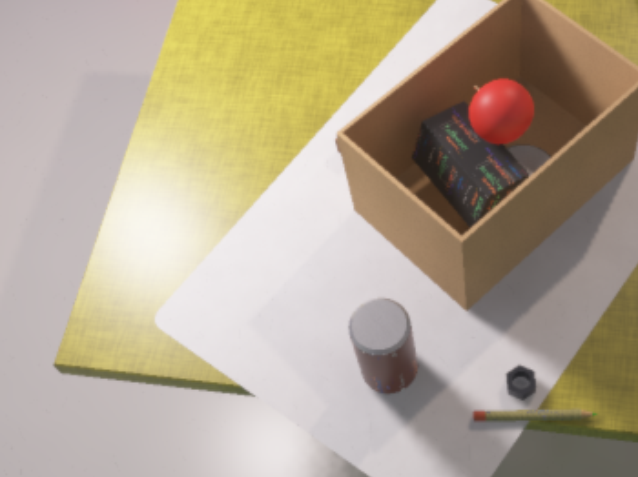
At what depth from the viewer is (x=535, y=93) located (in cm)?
135.3

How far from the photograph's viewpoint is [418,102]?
1.235 metres

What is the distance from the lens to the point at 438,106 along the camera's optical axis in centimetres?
127.4

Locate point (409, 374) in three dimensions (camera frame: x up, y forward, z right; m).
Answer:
(-0.151, 1.155, 0.101)

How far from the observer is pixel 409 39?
1.433 metres

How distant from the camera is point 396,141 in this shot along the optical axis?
4.130 feet

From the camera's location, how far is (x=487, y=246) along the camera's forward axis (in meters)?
1.131

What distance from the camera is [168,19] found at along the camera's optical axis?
8.054ft

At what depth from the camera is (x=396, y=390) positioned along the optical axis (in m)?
1.172

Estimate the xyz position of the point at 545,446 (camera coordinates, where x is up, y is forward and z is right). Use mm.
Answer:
(-372, 1824, 403)

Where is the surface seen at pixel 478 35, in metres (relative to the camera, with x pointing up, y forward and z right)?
(0.243, 1.229, 0.190)

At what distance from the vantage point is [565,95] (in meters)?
1.309
